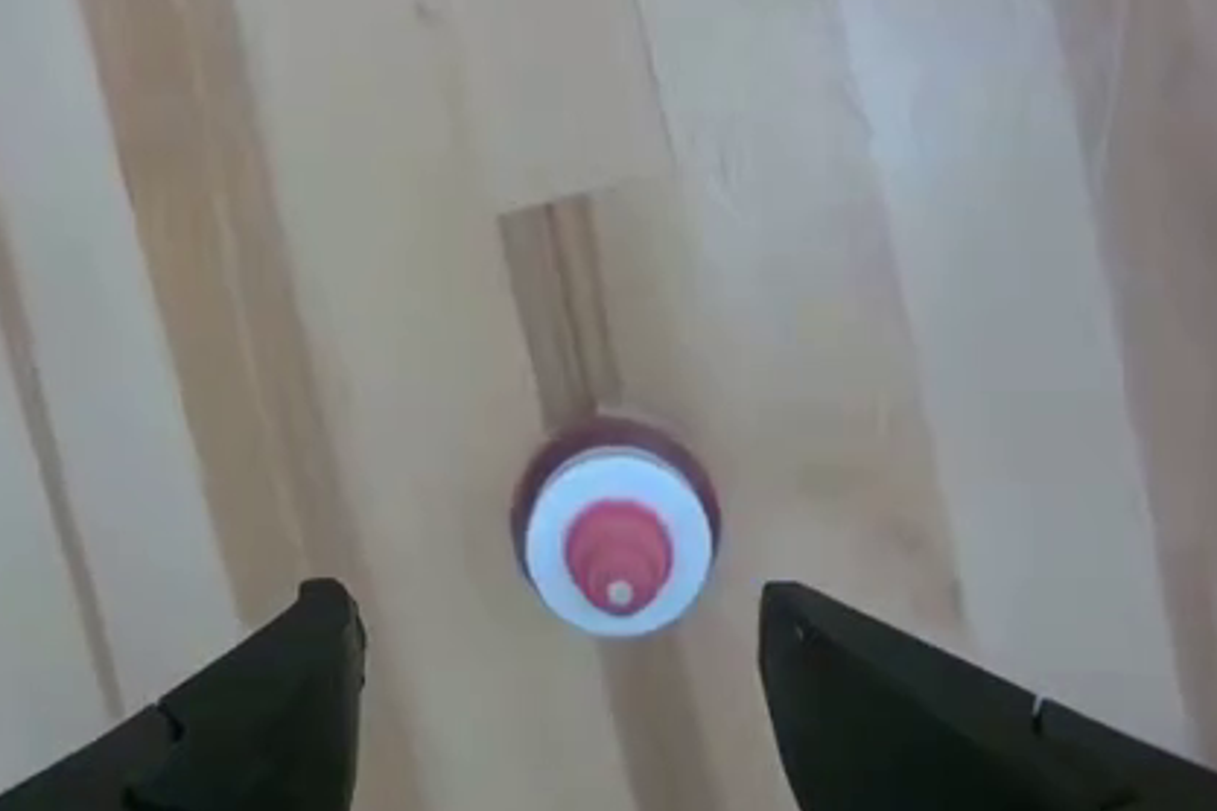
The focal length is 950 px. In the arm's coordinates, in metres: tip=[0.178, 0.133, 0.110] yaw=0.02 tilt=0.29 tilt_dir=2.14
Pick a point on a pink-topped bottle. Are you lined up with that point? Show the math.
Pink-topped bottle: at (623, 544)
Going straight down, the gripper lands at: (575, 559)
Gap right in the image: about 0.007 m
Gap up in the image: about 0.002 m
Image right, in the arm's axes = (cos(yaw), sin(yaw)) = (cos(0.02), sin(0.02)) = (1.000, 0.020)
Image up, in the arm's axes = (-sin(yaw), cos(yaw)) = (-0.020, 1.000)
Move = gap right * image right + gap up * image up = 0.007 * (1.000, 0.020) + 0.002 * (-0.020, 1.000) = (0.007, 0.002) m
Goal = tip + move = (0.178, 0.133) + (0.007, 0.002) = (0.185, 0.135) m
Length of the move = sqrt(0.007^2 + 0.002^2) = 0.007 m
Lined up (within 0.02 m)? 0.007 < 0.02, so yes
